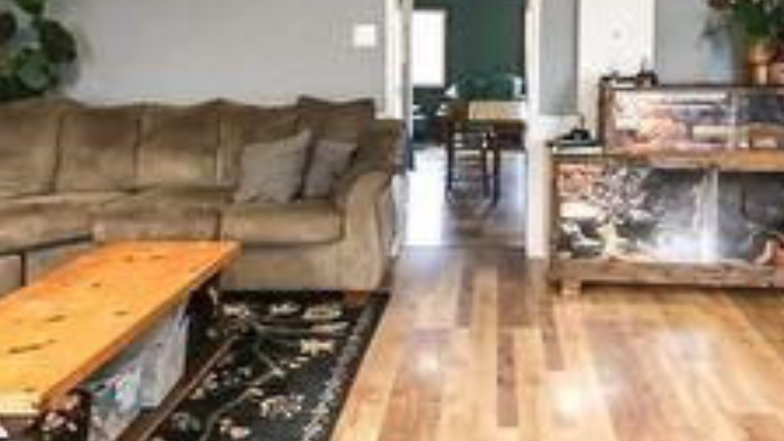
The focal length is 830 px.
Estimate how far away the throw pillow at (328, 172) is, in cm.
428.3
